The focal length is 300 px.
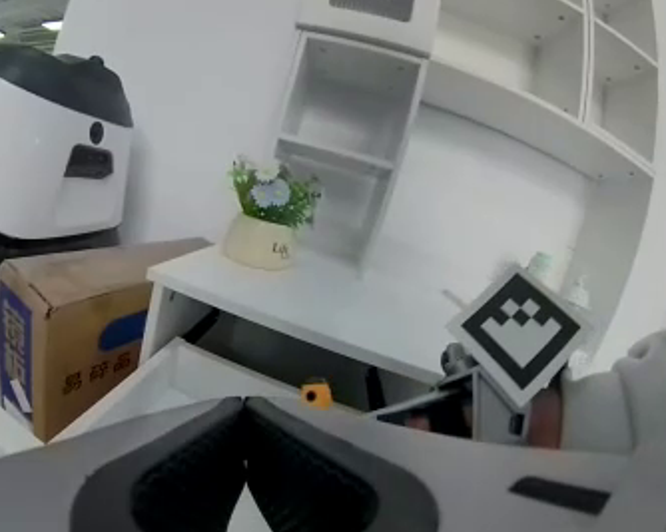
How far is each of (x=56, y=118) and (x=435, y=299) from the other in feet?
3.06

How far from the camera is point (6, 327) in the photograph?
278 millimetres

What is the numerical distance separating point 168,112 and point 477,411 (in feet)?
3.44

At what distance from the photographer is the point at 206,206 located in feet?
2.81

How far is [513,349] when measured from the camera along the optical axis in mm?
165

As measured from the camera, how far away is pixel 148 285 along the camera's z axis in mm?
453

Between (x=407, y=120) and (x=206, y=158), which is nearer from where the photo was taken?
(x=407, y=120)

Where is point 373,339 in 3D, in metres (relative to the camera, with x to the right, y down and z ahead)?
(0.050, 0.088, 0.365)

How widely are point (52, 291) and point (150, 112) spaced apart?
78.8cm

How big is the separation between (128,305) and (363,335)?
371 millimetres

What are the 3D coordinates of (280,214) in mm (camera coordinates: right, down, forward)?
(-83, -84, 474)

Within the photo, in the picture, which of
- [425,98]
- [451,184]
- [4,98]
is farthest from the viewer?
[451,184]

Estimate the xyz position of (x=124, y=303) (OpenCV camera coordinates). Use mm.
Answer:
(-330, 66, 405)

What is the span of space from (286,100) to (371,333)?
0.51 m

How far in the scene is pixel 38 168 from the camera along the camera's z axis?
1.232 feet

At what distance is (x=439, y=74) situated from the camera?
0.64 m

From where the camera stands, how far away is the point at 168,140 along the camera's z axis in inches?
32.20

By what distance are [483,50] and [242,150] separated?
80.1 cm

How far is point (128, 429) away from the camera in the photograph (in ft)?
0.21

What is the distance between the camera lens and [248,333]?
923mm

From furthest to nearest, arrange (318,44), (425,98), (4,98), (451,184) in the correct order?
(451,184), (425,98), (318,44), (4,98)

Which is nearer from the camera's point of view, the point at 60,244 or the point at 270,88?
the point at 60,244

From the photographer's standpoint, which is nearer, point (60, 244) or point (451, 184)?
point (60, 244)
